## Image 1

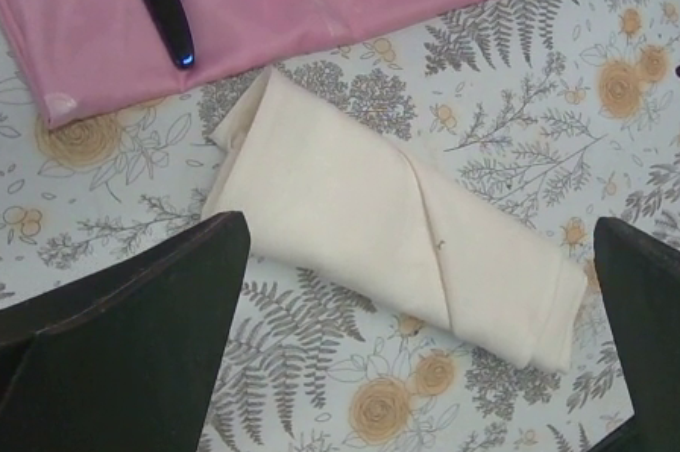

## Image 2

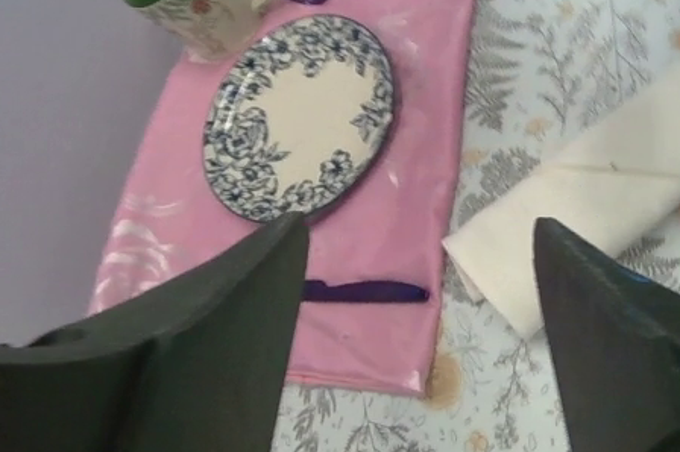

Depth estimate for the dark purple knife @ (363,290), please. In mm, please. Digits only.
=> 493
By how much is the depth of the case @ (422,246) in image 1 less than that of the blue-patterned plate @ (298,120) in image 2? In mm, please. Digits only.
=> 231
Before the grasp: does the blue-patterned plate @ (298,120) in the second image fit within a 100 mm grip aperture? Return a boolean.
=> False
